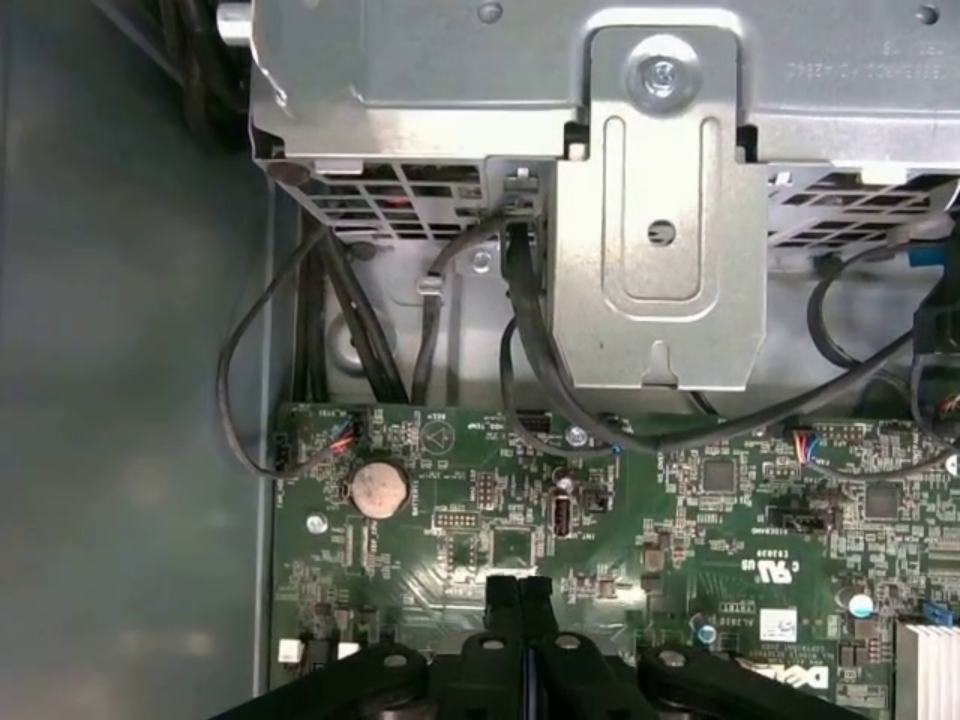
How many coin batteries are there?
Just one.

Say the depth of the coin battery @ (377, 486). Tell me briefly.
About 0.212 metres from the camera.

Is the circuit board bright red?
No, it's green.

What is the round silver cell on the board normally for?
It keeps the computer's clock and settings powered when the machine is off.

